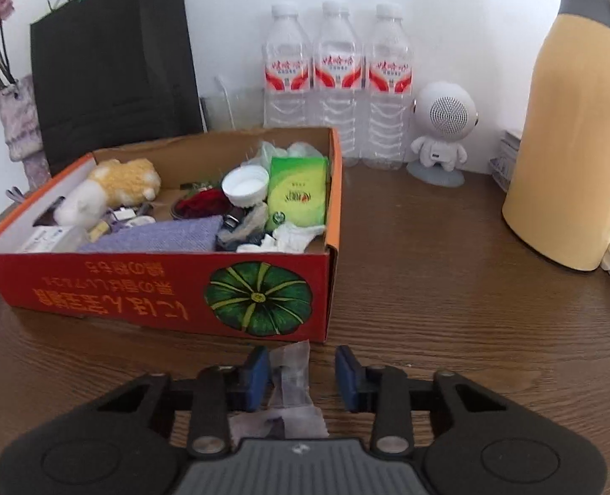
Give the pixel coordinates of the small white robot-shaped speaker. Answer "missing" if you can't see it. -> x=442, y=131
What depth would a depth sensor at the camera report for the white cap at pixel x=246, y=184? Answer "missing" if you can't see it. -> Its depth is about 25.9 cm.
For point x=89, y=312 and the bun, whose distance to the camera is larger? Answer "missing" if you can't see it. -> missing
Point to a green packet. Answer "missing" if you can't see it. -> x=299, y=189
